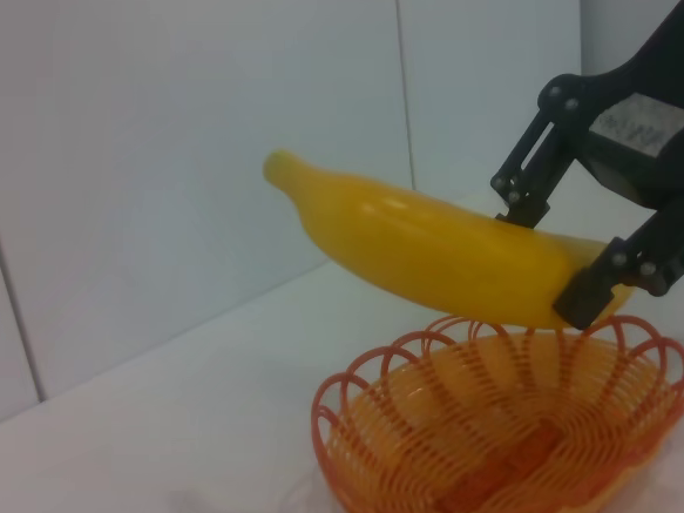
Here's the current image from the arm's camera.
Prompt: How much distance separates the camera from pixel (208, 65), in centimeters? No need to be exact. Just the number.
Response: 49

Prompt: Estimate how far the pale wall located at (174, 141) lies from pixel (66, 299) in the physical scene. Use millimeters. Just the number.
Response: 125

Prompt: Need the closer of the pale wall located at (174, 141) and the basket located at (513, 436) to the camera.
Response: basket

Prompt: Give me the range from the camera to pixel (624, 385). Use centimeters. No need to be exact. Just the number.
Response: 33

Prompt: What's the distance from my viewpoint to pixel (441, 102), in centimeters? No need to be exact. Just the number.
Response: 70

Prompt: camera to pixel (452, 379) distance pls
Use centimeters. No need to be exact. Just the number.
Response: 35

